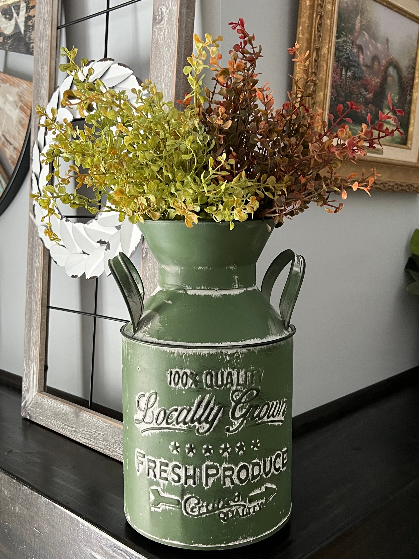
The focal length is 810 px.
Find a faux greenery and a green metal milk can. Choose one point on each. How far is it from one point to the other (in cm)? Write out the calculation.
Faux greenery: pixel (205, 144), depth ≈ 67.0 cm
Green metal milk can: pixel (208, 387), depth ≈ 70.8 cm
Difference across the image ≈ 20.6 cm
Depth difference = 70.8 - 67.0 = 3.8 cm
Distance = √(difference across the image² + depth difference²) = √(20.6² + 3.8²) = 20.9 cm
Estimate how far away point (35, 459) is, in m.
0.911
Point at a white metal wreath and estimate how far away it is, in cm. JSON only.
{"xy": [104, 226], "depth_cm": 94.3}
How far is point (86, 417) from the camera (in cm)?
95.3
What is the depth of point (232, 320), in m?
0.718
